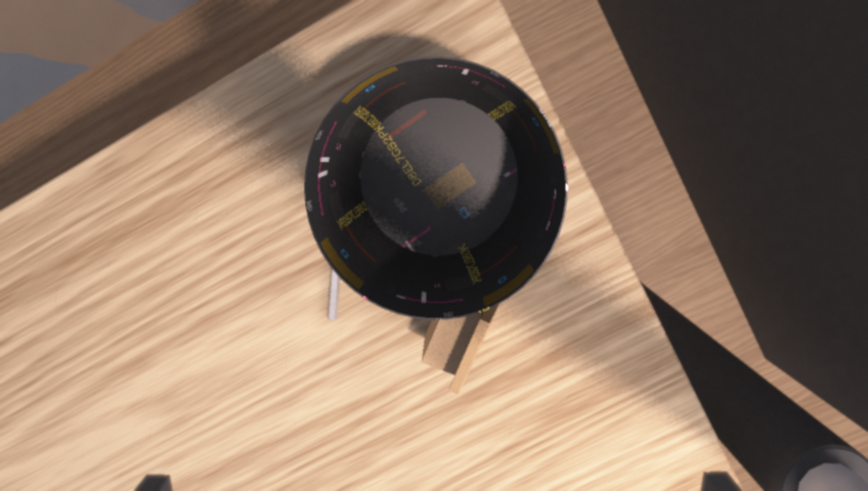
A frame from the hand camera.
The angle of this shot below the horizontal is 79°.
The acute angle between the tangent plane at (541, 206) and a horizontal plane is 84°.
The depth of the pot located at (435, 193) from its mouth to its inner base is 128 mm.
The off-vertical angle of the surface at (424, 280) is 9°.
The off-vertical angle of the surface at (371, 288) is 1°.
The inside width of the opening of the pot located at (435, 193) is 170 mm.
